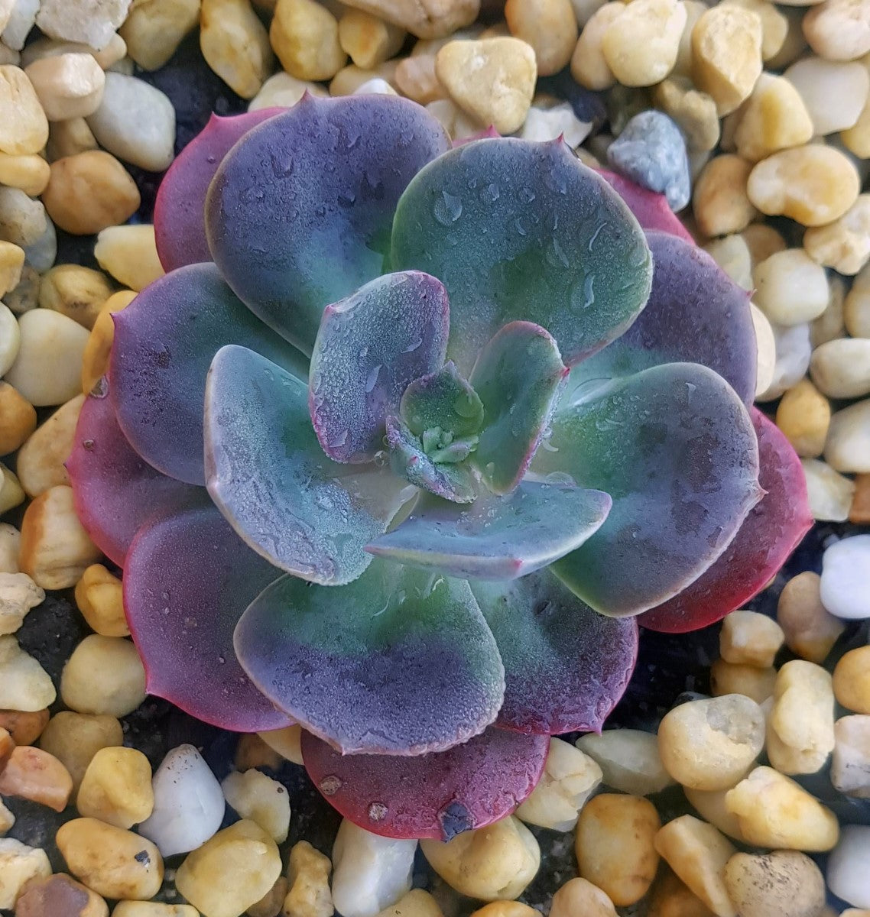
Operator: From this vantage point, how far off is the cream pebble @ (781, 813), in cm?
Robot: Around 23.0 centimetres.
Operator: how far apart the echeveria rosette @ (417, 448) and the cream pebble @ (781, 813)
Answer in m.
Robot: It's about 0.088 metres.
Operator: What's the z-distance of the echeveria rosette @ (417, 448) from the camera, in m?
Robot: It's 0.216 metres away.
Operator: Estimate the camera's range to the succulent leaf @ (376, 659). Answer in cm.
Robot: The camera is 21.1 centimetres from the succulent leaf @ (376, 659).
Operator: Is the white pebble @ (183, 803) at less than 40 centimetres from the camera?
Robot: Yes
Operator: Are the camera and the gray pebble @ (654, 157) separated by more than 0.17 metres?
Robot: Yes
